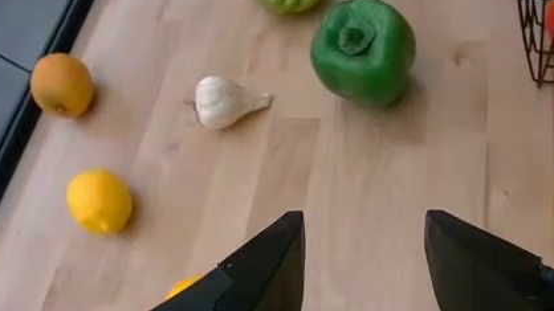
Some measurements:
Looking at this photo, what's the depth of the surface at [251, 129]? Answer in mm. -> ~410 mm
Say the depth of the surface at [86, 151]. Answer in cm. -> ~47.9 cm
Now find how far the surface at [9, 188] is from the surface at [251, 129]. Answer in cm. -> ~28.8 cm
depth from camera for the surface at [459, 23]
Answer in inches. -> ~14.7 in
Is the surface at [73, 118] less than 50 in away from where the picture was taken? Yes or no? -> yes
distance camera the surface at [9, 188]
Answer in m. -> ~0.500 m
